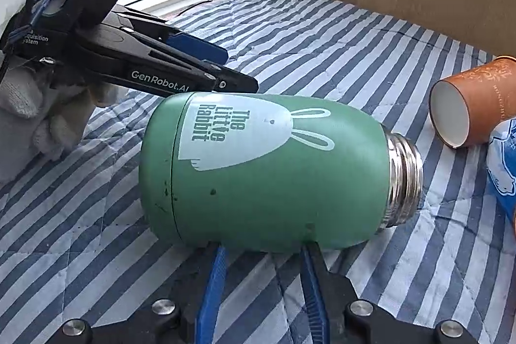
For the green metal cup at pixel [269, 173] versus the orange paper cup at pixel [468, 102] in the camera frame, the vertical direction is down.
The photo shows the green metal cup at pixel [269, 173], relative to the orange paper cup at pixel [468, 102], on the left.
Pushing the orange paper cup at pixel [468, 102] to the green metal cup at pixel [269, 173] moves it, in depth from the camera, closer
